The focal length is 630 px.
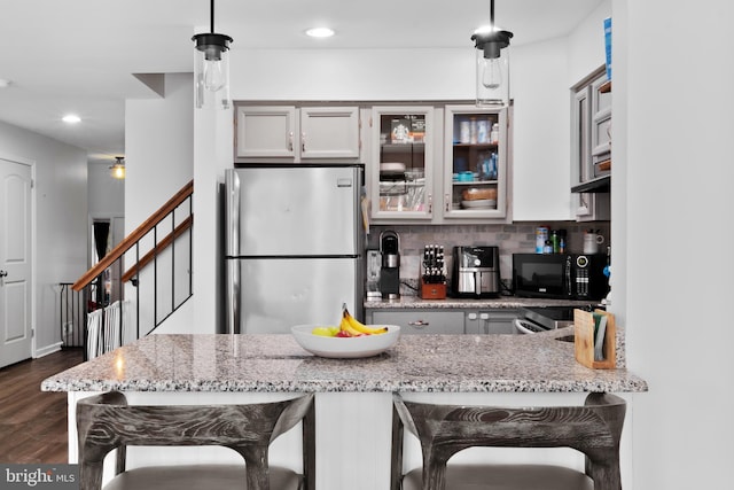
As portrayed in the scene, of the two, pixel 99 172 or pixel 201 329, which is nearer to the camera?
pixel 201 329

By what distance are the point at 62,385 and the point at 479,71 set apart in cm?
147

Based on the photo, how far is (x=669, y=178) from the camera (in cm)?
155

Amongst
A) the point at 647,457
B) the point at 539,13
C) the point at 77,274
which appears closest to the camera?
the point at 647,457

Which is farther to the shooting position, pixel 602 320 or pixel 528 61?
pixel 528 61

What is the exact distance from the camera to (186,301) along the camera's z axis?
4.05 meters

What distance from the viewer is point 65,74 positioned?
4430 millimetres

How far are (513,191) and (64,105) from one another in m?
3.90

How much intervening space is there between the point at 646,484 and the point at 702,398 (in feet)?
1.27

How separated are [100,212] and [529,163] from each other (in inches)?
272

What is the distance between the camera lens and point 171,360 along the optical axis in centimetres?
185

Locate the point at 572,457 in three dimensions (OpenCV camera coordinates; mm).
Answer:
(560, 577, 1715)

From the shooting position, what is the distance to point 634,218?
1731mm

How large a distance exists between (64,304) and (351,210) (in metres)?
5.32

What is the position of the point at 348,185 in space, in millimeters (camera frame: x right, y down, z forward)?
(-109, -344, 3643)

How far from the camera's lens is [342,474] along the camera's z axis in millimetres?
1728

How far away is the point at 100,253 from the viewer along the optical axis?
348 inches

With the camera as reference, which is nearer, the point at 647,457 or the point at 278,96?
the point at 647,457

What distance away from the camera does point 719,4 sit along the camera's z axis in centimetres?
132

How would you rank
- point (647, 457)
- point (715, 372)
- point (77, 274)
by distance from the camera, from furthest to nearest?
1. point (77, 274)
2. point (647, 457)
3. point (715, 372)

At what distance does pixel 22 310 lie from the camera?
256 inches

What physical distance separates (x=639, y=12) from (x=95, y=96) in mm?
4521

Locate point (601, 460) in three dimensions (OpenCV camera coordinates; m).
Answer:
(0.49, 0.45, 1.32)
